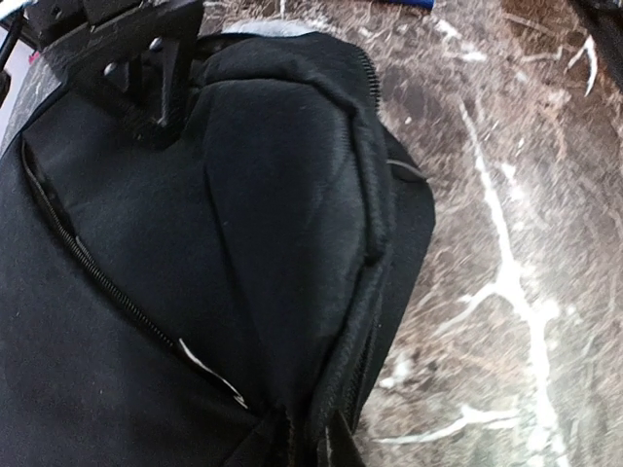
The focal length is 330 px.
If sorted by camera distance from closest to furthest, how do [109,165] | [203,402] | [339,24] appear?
1. [203,402]
2. [109,165]
3. [339,24]

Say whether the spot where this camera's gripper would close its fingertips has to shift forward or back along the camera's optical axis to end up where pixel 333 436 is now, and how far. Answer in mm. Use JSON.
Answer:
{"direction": "back", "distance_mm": 24}

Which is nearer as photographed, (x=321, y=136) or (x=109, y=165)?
(x=321, y=136)

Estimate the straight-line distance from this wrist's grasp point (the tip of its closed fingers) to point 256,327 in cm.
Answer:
3.9

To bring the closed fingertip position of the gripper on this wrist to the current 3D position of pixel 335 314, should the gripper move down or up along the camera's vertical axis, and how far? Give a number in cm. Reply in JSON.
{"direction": "up", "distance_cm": 2.8}

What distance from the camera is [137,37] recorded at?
0.101 meters

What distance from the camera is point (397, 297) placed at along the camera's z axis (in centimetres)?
13.4

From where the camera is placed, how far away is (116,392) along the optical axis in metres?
0.127

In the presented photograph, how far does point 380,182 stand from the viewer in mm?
123

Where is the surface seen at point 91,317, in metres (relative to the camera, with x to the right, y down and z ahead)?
(-0.100, 0.039, 0.132)

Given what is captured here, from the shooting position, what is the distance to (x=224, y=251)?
0.135 m

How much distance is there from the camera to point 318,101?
129 mm

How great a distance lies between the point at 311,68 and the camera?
135 millimetres

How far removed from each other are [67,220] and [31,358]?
76mm

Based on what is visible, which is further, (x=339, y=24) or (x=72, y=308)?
(x=339, y=24)

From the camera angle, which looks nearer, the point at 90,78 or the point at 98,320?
the point at 90,78

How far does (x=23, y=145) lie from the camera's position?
163 mm

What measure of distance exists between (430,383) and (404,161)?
11.0 centimetres

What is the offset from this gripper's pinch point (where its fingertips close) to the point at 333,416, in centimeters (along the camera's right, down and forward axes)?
(0.5, -0.7, -1.5)

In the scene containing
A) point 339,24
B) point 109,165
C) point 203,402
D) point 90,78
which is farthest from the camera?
point 339,24

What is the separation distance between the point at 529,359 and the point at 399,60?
181 millimetres

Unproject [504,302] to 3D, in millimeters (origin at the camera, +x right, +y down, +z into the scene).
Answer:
(96, 32, 137)

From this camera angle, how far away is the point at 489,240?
0.146 m

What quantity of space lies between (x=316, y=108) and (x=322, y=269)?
0.064 m

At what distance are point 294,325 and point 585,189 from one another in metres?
0.164

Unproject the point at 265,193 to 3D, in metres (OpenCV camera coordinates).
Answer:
(-0.015, -0.016, 0.128)

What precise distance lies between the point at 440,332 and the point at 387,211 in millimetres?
68
